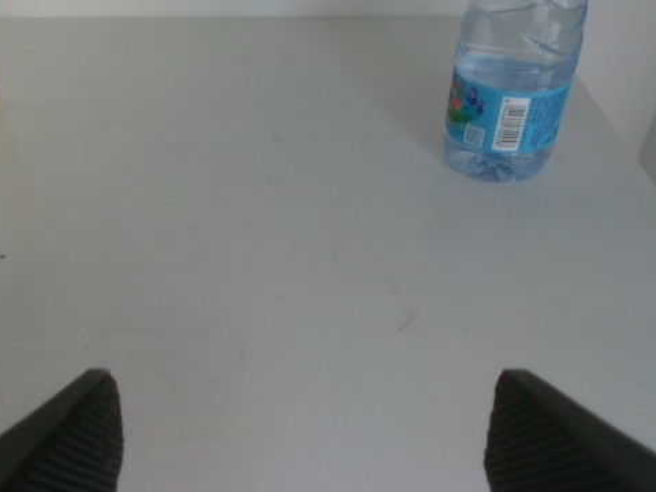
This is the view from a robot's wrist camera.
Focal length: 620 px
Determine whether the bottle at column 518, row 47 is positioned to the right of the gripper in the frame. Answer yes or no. yes
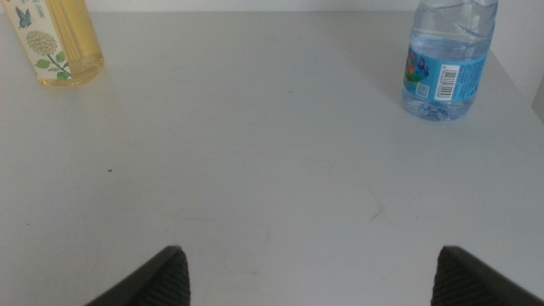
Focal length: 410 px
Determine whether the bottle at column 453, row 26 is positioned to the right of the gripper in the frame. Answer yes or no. yes
